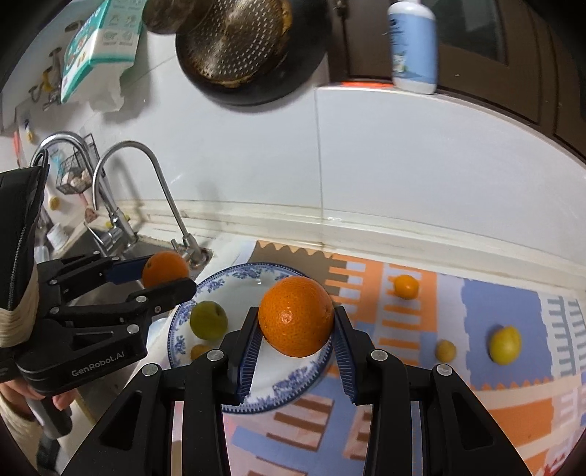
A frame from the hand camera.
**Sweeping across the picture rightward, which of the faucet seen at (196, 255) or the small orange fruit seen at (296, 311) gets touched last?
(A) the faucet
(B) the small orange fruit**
(B) the small orange fruit

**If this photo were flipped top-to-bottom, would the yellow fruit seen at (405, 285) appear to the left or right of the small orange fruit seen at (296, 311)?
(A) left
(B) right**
(B) right

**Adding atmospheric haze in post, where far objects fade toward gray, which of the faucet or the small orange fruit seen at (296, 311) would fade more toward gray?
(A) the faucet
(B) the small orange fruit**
(A) the faucet

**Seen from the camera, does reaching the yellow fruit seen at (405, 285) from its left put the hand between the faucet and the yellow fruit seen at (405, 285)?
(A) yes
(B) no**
(A) yes

